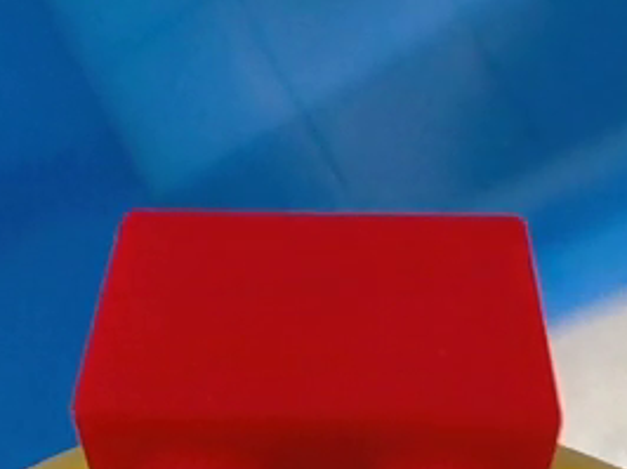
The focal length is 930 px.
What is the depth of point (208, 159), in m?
0.21
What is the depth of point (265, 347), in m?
0.06
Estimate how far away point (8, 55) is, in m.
0.20
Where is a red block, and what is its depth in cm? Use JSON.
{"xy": [317, 415], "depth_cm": 5.8}
